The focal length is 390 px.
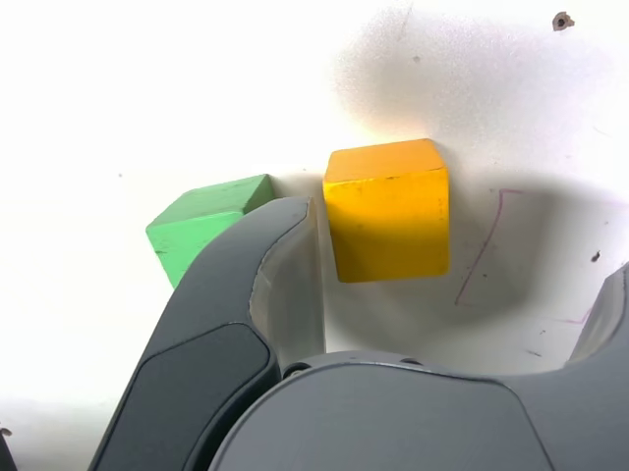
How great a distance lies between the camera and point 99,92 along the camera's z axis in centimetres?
16.0

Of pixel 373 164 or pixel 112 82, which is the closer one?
pixel 373 164

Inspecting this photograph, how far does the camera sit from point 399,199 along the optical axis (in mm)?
126

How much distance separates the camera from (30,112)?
0.549 ft

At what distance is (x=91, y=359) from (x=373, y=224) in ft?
0.69

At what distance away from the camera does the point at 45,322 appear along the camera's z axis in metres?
0.23

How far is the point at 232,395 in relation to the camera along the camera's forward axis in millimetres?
62

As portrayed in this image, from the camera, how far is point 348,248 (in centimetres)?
13.6

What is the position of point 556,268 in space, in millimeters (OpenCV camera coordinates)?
(113, 15, 175)

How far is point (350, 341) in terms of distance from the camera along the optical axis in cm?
20.9

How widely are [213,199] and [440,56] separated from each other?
0.10 m

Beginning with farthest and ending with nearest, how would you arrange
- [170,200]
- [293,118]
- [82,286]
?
[82,286] > [170,200] > [293,118]

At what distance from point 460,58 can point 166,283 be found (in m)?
0.17

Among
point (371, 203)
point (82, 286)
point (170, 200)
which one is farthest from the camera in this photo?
point (82, 286)

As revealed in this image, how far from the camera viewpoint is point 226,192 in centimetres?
15.6

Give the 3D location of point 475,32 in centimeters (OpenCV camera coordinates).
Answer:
(5.8, -7.2, 13.5)

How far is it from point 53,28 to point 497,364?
25.8cm

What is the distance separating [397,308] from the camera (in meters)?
0.20

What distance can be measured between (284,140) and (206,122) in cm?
3.4

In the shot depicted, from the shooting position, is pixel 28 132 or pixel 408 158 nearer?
pixel 408 158

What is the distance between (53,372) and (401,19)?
28.6cm

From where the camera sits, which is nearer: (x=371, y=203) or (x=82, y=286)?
(x=371, y=203)

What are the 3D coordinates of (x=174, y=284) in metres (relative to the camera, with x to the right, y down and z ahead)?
(-0.054, 0.019, 0.151)
